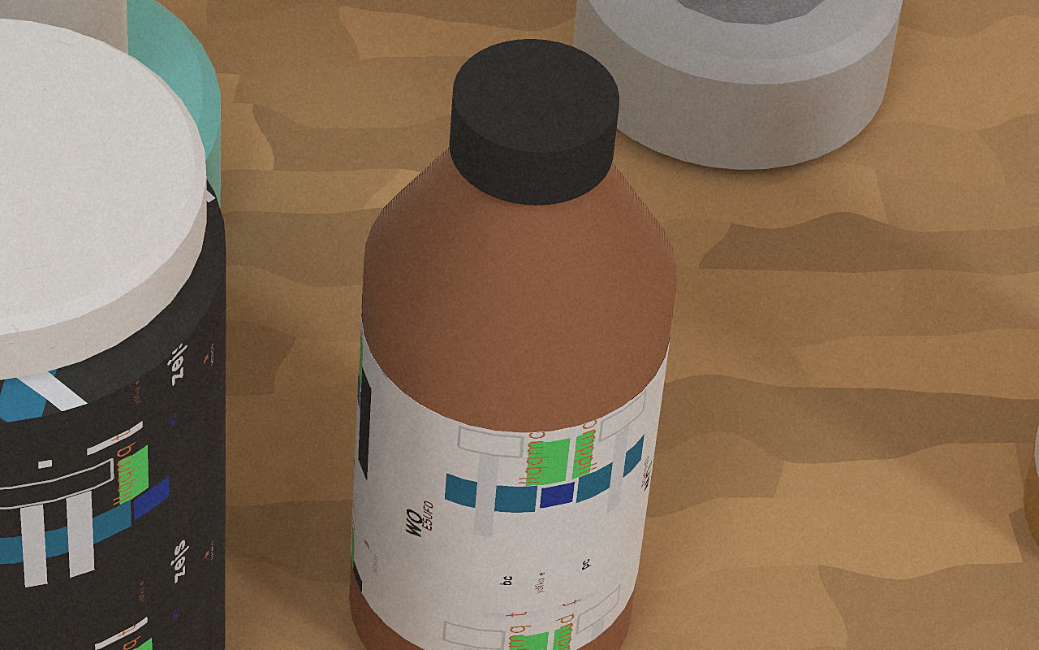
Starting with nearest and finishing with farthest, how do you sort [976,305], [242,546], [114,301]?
[114,301]
[242,546]
[976,305]

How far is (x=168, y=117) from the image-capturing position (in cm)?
61.3

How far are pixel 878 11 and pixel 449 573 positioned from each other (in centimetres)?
20.5

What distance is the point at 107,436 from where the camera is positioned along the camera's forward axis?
1.973ft

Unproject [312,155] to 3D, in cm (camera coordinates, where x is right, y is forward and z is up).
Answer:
(-4.9, 81.1, 4.0)

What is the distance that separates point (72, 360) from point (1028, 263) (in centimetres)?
28.9

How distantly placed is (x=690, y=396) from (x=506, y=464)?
0.125 m

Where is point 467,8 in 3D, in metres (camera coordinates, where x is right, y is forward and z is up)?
(-0.013, 0.850, 0.078)

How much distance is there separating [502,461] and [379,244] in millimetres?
47

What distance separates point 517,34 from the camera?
2.772 feet

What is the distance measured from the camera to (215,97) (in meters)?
0.775

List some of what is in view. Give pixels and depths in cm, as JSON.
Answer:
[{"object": "bottle", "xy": [510, 373], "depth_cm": 63.0}]

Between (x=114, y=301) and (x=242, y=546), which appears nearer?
(x=114, y=301)

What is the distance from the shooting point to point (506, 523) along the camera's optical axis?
25.96 inches

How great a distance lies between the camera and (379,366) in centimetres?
65.0

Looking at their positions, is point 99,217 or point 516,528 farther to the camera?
point 516,528

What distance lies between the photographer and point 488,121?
614mm

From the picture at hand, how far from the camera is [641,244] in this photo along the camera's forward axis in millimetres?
639
